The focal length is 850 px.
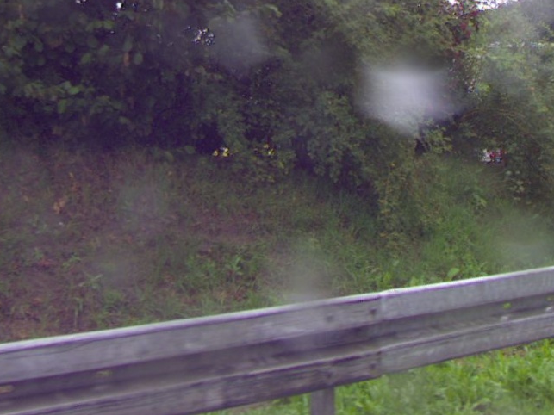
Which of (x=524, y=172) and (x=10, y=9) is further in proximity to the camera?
(x=524, y=172)

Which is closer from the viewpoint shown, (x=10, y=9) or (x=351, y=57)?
(x=10, y=9)

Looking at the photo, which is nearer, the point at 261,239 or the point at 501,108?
the point at 261,239

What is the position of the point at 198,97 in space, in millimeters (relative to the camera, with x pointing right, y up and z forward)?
(-682, 915, 7348)

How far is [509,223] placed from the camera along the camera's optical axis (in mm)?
8604

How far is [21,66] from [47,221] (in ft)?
4.80

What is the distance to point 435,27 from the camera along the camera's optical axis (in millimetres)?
8598

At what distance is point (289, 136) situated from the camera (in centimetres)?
934

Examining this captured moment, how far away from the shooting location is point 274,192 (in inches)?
302

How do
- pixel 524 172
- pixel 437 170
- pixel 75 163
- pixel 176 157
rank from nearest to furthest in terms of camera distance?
pixel 75 163, pixel 176 157, pixel 437 170, pixel 524 172

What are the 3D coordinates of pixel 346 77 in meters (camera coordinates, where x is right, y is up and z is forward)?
(0.61, 1.13, 7.67)

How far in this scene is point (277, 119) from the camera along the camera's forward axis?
7.74 m

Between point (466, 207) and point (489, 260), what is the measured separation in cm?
75

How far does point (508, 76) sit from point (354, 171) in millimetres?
2379

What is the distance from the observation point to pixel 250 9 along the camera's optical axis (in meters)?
6.41

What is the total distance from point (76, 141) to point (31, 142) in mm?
411

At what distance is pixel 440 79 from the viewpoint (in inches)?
364

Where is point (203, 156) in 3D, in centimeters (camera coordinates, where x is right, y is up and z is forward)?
(-68, 46, 782)

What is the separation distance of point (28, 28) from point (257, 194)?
2.43 meters

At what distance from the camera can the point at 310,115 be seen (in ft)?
25.6

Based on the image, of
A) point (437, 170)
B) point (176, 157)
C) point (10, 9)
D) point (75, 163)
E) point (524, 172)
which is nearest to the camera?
point (10, 9)

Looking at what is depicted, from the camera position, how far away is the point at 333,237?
7.48m

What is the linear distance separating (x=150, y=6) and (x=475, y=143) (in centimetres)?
571
